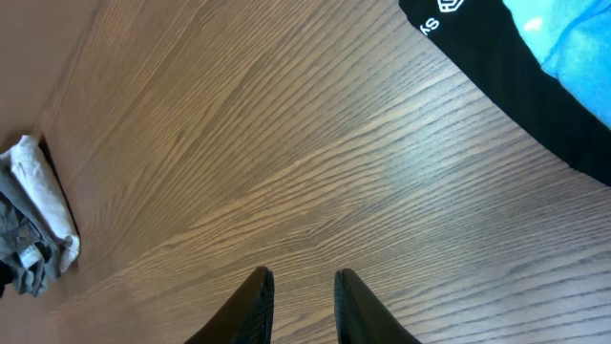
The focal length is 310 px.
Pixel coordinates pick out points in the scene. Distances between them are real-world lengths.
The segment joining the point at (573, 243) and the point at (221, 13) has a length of 39.7 centimetres.
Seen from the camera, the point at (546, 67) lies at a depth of 20.9 centimetres.
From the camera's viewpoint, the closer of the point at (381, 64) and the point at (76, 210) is the point at (381, 64).
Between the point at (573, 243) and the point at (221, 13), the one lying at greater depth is the point at (221, 13).
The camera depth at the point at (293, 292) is 37.3 centimetres.
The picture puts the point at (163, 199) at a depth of 47.5 centimetres.
